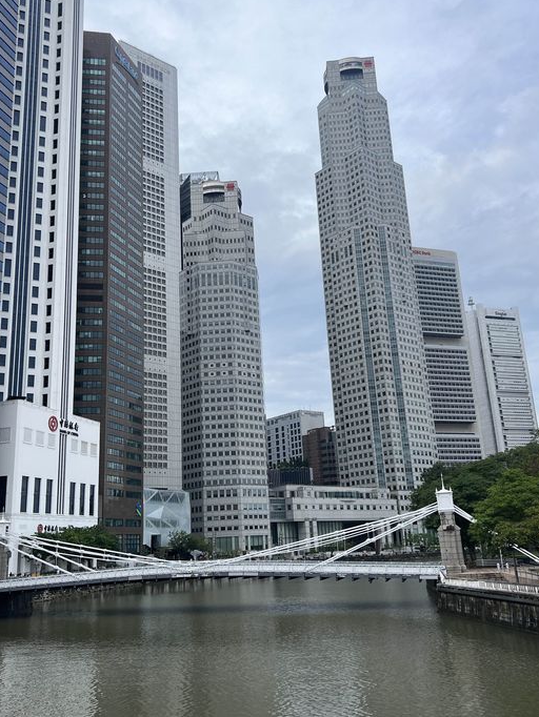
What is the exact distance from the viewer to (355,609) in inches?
2831

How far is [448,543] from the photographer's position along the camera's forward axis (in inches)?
2756

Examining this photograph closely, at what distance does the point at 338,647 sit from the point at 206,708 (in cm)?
1772

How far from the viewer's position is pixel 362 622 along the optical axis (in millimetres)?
61550

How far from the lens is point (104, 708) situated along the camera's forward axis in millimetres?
34771

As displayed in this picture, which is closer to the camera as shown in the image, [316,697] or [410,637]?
[316,697]

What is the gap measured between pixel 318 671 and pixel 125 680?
11.6m

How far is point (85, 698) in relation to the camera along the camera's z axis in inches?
1459

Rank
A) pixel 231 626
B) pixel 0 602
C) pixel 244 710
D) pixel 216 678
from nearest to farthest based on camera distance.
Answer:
1. pixel 244 710
2. pixel 216 678
3. pixel 231 626
4. pixel 0 602

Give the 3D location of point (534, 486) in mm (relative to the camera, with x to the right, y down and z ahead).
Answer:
(25819, 12493, 67755)

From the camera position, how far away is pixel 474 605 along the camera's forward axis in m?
58.9

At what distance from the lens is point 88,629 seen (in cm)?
6455

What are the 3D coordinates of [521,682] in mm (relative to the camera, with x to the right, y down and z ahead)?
(12981, 16749, 36005)

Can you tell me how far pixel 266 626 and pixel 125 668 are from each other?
796 inches

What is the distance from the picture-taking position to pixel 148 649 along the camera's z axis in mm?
52271

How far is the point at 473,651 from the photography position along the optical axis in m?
45.6

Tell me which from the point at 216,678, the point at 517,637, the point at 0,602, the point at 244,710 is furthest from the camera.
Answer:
the point at 0,602

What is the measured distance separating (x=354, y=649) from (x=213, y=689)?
13681 millimetres

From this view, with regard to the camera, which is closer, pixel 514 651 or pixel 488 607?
pixel 514 651

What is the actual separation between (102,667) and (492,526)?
40.4 m

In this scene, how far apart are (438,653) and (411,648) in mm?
2879

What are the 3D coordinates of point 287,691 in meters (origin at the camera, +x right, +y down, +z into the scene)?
(0.97, 17.97, 37.29)

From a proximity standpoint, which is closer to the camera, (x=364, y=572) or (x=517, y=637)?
(x=517, y=637)
